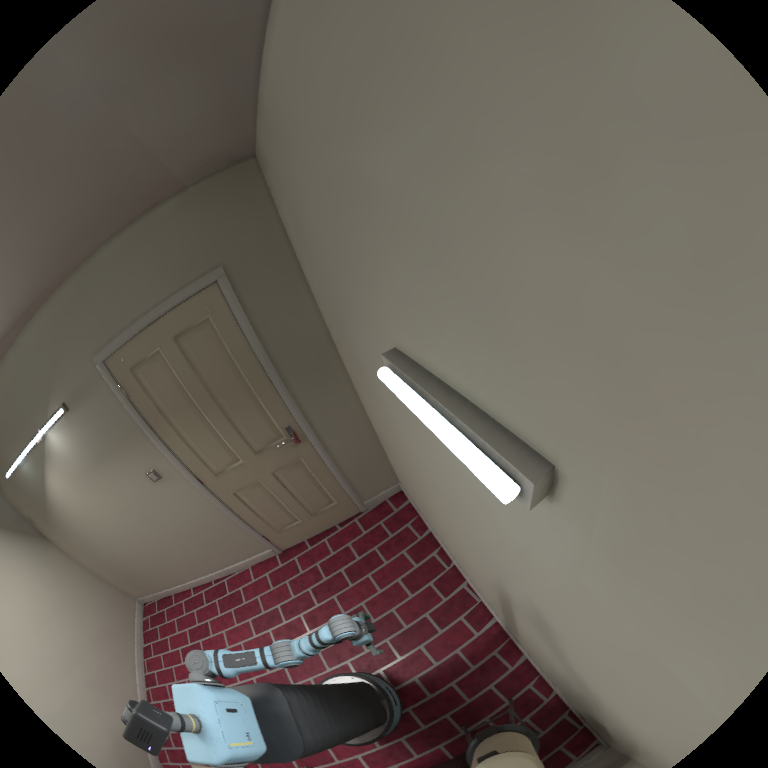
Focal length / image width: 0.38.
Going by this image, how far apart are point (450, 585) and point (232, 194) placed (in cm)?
253.0

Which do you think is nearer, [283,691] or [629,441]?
[629,441]

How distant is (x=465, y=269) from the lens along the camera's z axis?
0.257 meters

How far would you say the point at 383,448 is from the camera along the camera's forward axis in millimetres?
2038

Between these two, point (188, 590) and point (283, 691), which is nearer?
point (283, 691)

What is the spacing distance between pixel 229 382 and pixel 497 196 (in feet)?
5.041

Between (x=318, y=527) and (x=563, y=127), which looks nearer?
(x=563, y=127)

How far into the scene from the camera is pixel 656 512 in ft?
0.467

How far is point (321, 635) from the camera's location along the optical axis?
0.535 meters

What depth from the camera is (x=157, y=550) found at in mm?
1577

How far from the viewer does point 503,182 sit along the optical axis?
156 millimetres

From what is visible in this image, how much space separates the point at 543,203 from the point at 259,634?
103.78 inches

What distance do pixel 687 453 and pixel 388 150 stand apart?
37.7 cm

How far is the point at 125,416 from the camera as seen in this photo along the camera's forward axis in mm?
1173

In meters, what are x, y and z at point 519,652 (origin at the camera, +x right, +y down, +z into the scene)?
(0.780, 1.545, 1.017)

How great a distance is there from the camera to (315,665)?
48.64 inches

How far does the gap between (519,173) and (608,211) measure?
0.219ft

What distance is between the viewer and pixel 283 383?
4.975 ft

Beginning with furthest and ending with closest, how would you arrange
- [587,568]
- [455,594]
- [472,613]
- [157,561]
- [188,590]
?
[188,590], [157,561], [455,594], [472,613], [587,568]

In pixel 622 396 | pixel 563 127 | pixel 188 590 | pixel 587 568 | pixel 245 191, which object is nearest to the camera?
pixel 563 127

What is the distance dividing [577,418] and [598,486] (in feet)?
0.250

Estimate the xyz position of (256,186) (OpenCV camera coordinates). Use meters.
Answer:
(-0.598, -0.926, 1.044)

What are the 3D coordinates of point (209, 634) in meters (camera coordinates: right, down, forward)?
(-1.474, 2.116, 1.461)
